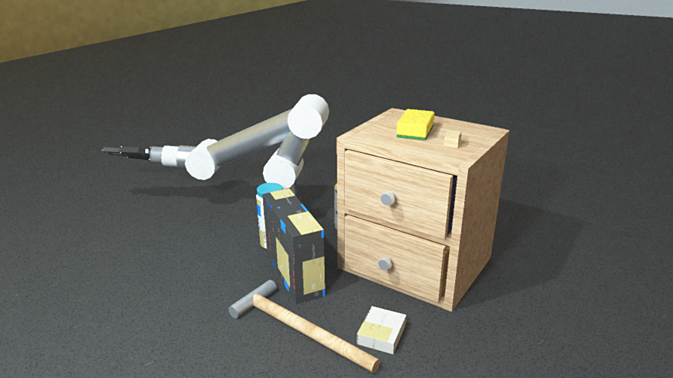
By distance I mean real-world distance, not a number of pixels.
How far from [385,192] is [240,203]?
605 mm

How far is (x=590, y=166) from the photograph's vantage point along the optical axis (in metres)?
1.686

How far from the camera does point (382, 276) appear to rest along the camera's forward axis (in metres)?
1.109

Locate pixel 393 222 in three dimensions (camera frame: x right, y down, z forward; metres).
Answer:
(0.112, 0.066, 1.039)

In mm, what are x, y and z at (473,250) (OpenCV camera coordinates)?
(283, 128, 1082)

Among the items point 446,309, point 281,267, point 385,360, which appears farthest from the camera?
point 281,267

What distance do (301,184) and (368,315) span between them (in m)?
0.655

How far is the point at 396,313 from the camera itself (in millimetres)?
1011

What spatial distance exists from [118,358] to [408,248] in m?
0.576

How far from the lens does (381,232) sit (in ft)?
3.496

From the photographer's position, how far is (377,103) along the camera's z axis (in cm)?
230.3

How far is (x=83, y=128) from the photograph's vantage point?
6.697 ft

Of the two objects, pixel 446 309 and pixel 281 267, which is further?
pixel 281 267

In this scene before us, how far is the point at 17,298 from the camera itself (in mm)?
1104

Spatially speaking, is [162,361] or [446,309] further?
[446,309]

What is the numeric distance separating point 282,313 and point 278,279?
0.146 metres

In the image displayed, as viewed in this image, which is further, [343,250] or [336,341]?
[343,250]

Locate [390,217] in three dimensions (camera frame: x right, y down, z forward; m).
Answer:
(0.106, 0.057, 1.039)

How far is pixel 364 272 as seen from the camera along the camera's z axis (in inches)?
44.69

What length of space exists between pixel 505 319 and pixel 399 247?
0.250 metres

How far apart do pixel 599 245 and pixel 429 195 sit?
0.569m

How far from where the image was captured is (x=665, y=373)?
907mm

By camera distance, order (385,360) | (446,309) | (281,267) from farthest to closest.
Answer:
(281,267) > (446,309) > (385,360)
